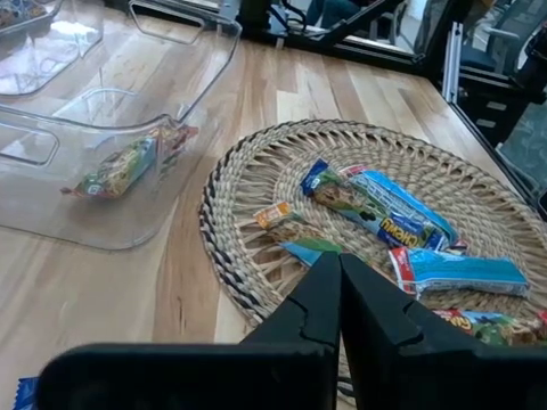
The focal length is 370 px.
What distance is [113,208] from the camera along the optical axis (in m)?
0.291

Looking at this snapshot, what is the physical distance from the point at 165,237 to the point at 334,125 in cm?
23.7

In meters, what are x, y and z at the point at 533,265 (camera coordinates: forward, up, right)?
(0.304, -0.054, 0.232)

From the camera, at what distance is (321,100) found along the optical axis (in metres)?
0.544

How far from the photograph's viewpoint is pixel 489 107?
0.861 metres

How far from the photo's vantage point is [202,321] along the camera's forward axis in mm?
239

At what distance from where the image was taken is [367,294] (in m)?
0.075

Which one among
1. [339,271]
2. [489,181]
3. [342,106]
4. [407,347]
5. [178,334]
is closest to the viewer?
[407,347]

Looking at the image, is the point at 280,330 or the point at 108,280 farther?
the point at 108,280

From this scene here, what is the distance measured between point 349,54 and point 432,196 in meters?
0.478

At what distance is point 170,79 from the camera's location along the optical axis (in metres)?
0.513

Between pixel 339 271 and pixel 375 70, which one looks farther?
pixel 375 70

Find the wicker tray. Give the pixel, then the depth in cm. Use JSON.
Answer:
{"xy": [536, 246], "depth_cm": 32.4}

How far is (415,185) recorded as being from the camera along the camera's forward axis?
37.8cm

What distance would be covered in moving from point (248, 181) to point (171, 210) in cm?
6.8

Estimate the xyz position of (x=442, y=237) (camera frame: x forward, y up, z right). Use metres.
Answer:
(0.281, -0.026, 0.135)

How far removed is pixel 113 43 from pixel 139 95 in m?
0.173

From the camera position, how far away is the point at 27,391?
0.195 meters
